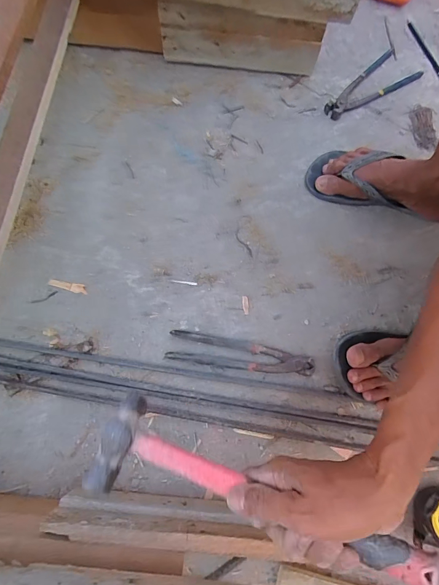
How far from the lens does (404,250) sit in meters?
0.597

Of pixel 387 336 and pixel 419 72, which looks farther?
pixel 419 72

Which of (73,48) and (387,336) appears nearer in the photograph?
(387,336)

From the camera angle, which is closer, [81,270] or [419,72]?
[81,270]

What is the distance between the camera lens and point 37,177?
0.610 m

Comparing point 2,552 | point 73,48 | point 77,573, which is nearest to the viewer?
point 77,573

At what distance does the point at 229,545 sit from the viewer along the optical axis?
38.4cm

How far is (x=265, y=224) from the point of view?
0.608 m

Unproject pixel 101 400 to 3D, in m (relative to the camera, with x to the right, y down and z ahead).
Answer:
(-0.173, 0.159, 0.512)

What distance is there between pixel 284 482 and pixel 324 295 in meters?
0.339

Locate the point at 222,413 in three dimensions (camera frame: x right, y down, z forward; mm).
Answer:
(5, 180, 518)

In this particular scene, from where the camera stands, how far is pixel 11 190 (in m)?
0.470

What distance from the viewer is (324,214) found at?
24.42 inches

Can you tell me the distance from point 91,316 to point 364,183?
1.610 ft

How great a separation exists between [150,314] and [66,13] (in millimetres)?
484

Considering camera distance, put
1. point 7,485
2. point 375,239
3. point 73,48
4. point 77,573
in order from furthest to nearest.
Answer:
point 73,48, point 375,239, point 7,485, point 77,573

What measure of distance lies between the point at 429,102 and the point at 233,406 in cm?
68.1

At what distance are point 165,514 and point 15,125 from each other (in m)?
0.545

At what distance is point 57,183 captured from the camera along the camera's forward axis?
0.610 m

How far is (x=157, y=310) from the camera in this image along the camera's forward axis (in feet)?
1.822

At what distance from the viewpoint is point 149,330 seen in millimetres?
546

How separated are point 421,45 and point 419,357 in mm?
751

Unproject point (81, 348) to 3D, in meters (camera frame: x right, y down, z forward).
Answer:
(-0.211, 0.085, 0.533)
